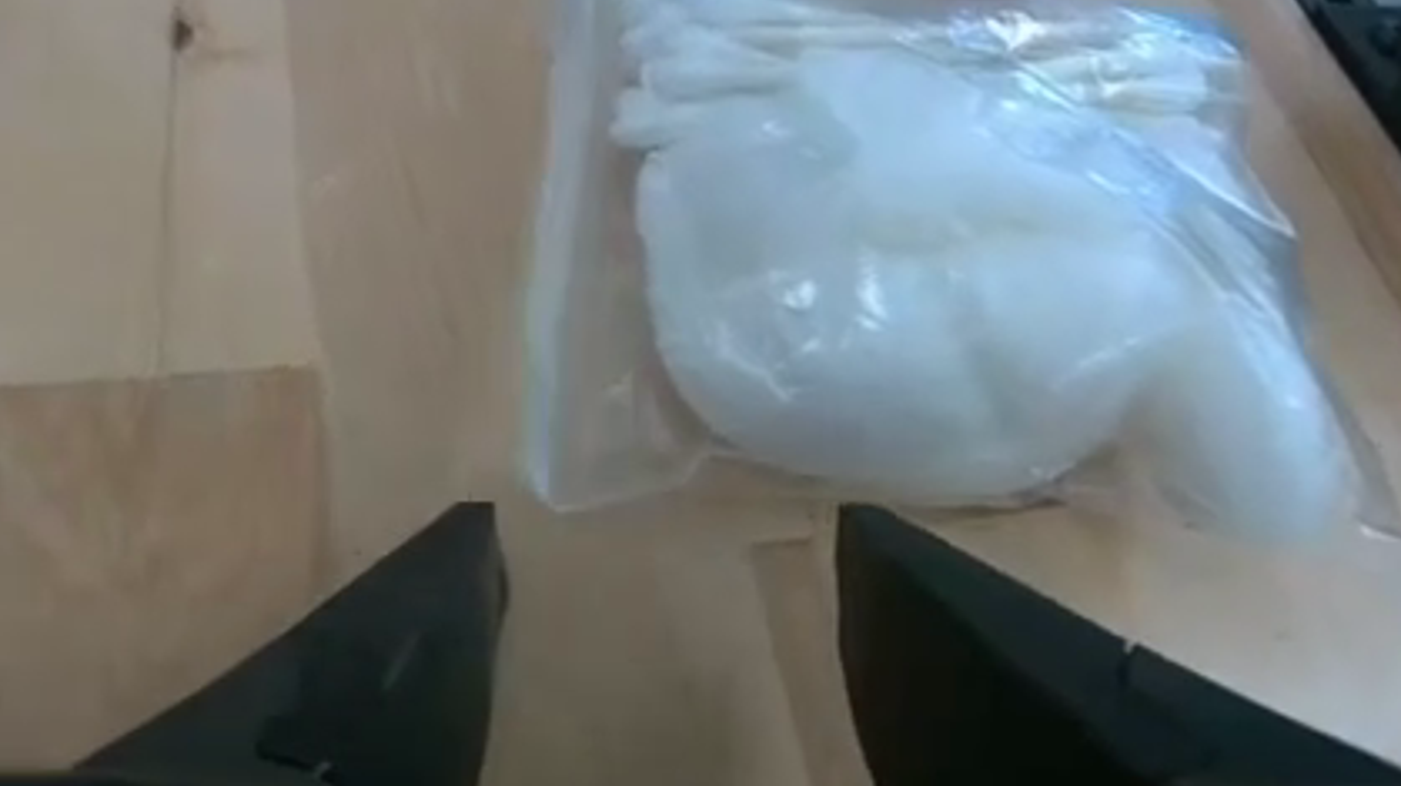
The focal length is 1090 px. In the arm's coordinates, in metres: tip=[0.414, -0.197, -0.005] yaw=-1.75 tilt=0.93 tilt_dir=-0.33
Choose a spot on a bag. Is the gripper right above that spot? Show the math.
Bag: pixel (951, 309)
Going straight down, the gripper lands at: (662, 584)
Offset right in the picture ≈ 0.022 m
Offset up in the picture ≈ 0.019 m
Picture right, in the arm's axes = (cos(yaw), sin(yaw)) = (cos(-1.75), sin(-1.75)) = (-0.178, -0.984)
Picture up, in the arm's axes = (-sin(yaw), cos(yaw)) = (0.984, -0.178)
Move = offset right · picture right + offset up · picture up = 0.022 · (-0.178, -0.984) + 0.019 · (0.984, -0.178) = (0.015, -0.025) m
Goal = tip + move = (0.414, -0.197) + (0.015, -0.025) = (0.429, -0.222) m
Length of the move = √(0.015² + (-0.025)²) = 0.029 m
Lined up (within 0.02 m)? 0.029 ≥ 0.02, so no
